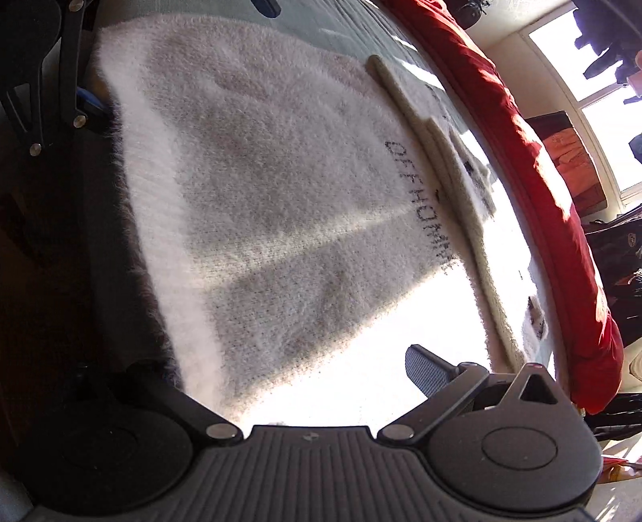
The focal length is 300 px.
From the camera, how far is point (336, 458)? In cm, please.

4.8 cm

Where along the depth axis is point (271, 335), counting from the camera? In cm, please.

15.8 cm

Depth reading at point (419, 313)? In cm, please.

22.8 cm

